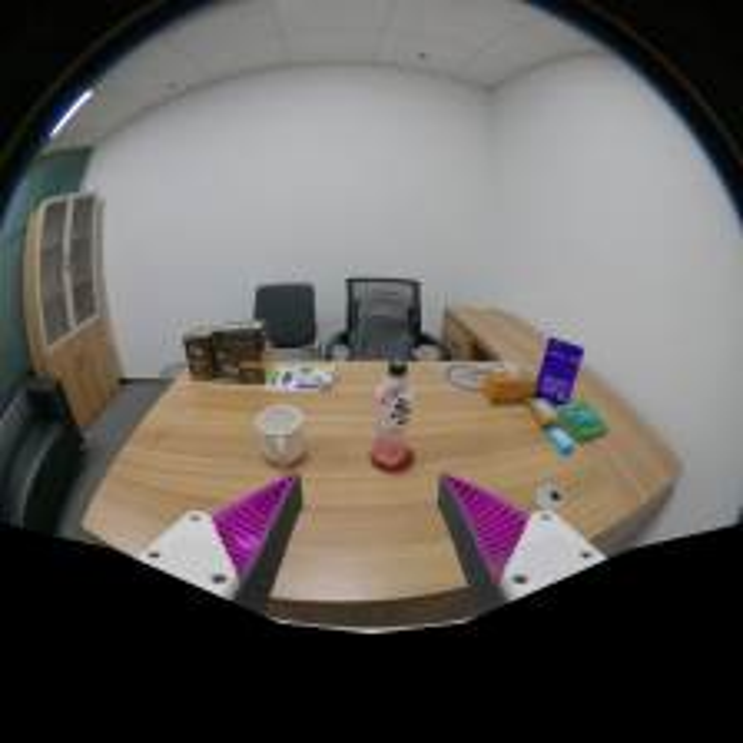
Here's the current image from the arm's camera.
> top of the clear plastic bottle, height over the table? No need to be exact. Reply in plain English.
Its top is 195 millimetres up.
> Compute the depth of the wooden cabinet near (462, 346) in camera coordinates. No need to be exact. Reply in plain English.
1449 millimetres.
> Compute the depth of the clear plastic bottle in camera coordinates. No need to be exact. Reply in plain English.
It's about 466 millimetres away.
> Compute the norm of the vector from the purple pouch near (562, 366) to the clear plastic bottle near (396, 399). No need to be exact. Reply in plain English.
Around 577 millimetres.
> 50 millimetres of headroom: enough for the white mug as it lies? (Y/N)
N.
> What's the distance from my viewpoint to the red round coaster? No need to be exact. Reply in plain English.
Close to 552 millimetres.
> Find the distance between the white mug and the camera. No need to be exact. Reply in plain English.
It's about 566 millimetres away.
